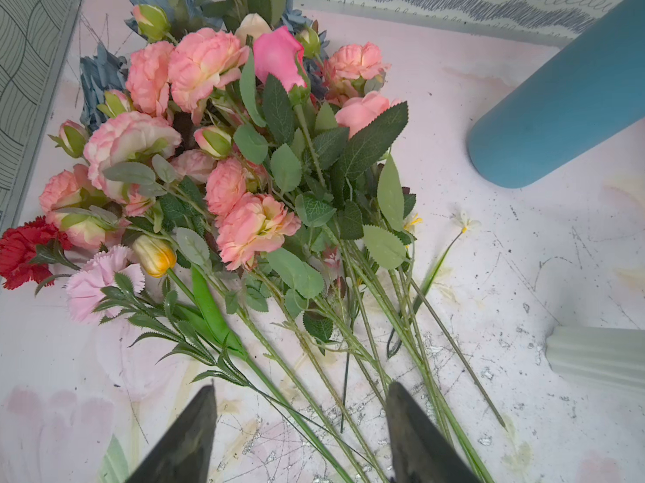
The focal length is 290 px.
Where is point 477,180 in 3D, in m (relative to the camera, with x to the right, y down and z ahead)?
(0.197, -0.074, 0.390)

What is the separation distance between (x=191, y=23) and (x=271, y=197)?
21.0 centimetres

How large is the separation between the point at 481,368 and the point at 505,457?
0.271 ft

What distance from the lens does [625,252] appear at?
1.313 feet

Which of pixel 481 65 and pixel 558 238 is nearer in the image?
pixel 558 238

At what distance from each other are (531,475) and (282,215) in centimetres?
36.3

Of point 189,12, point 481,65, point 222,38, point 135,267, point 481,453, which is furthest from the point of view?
point 481,65

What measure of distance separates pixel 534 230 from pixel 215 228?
384 mm

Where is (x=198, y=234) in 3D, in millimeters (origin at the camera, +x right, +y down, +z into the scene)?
(-122, -6, 279)

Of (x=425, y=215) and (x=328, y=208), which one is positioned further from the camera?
(x=425, y=215)

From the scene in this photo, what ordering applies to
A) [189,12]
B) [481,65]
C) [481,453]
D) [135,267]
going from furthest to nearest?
[481,65], [481,453], [189,12], [135,267]

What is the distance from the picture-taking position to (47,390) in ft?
0.886

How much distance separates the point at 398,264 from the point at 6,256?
0.351 metres

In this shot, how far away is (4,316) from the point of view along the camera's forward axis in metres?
0.275

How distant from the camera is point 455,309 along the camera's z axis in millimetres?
351

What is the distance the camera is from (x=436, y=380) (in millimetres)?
332

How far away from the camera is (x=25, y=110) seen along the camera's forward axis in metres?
0.347

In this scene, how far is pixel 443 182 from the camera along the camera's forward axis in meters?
0.382

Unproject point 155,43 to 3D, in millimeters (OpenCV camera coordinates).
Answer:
(-147, -163, 244)

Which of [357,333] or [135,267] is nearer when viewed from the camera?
[135,267]

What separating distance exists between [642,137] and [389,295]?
433 mm

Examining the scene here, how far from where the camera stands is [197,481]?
7.9 centimetres

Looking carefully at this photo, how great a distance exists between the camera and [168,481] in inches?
2.42
